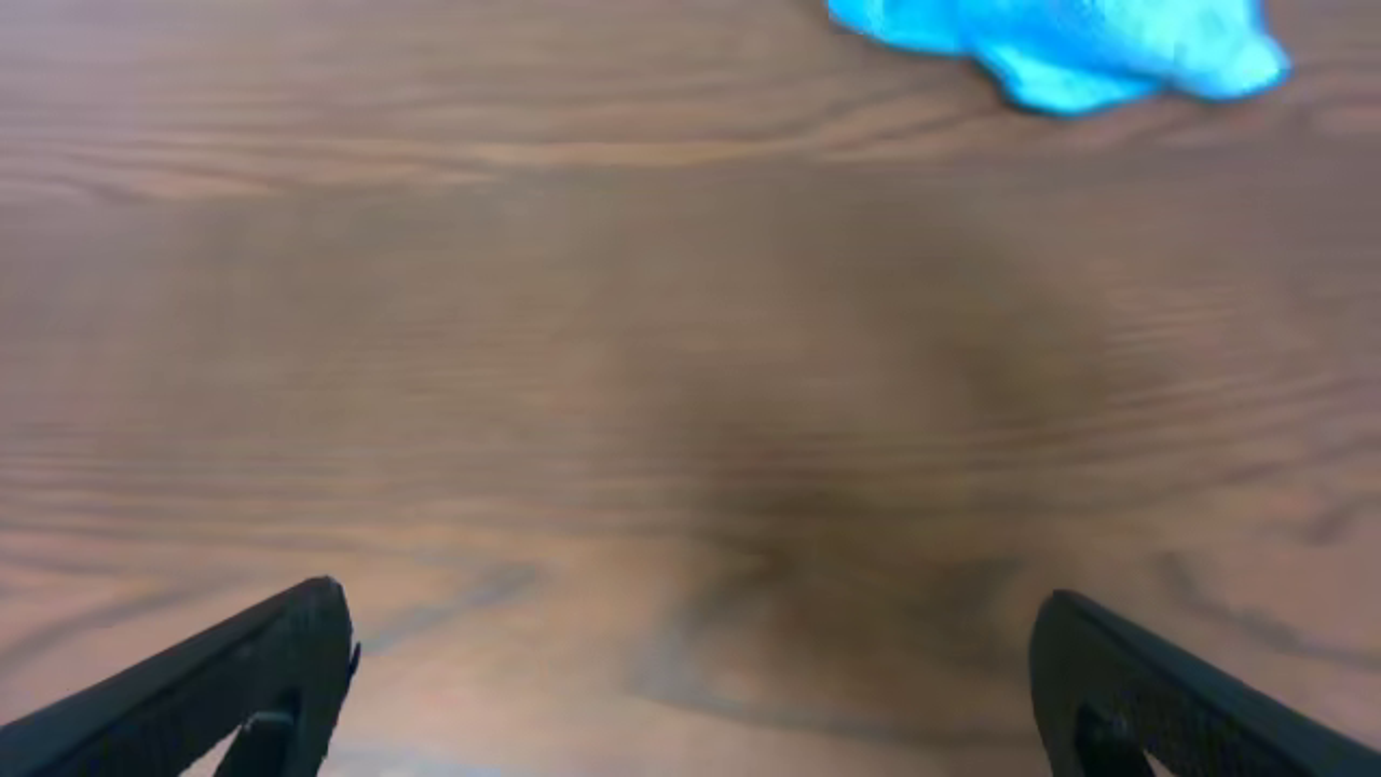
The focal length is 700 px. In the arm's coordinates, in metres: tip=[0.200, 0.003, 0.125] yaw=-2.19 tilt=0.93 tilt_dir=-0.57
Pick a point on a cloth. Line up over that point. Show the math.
Cloth: at (1082, 55)
Going straight down, the gripper lands at: (715, 713)
Error right in the picture ≈ 0.164 m
Error up in the picture ≈ 0.258 m
Picture right, in the arm's axes = (cos(yaw), sin(yaw)) = (cos(-2.19), sin(-2.19)) = (-0.580, -0.814)
Picture up, in the arm's axes = (-sin(yaw), cos(yaw)) = (0.814, -0.580)
Move = error right · picture right + error up · picture up = 0.164 · (-0.580, -0.814) + 0.258 · (0.814, -0.580) = (0.115, -0.283) m
Goal = tip + move = (0.200, 0.003) + (0.115, -0.283) = (0.315, -0.280) m
Distance to move = √(0.115² + (-0.283)²) = 0.305 m
Already lined up (within 0.02 m)? 0.305 ≥ 0.02, so no
